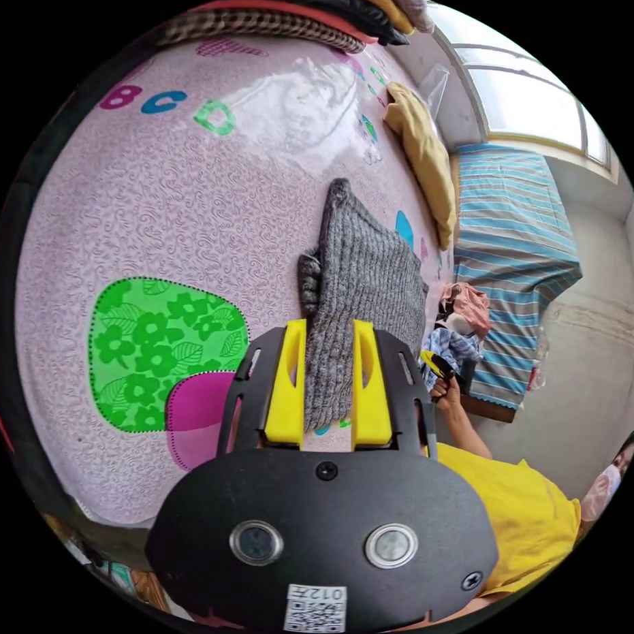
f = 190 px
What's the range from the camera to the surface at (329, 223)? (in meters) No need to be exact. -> about 0.19 m
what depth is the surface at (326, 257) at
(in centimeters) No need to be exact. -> about 19 cm
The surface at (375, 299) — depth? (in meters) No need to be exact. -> about 0.26 m
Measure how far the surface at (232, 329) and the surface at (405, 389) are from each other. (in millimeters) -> about 130 mm
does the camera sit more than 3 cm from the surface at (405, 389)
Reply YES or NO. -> YES
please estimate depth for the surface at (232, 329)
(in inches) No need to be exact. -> about 6 in
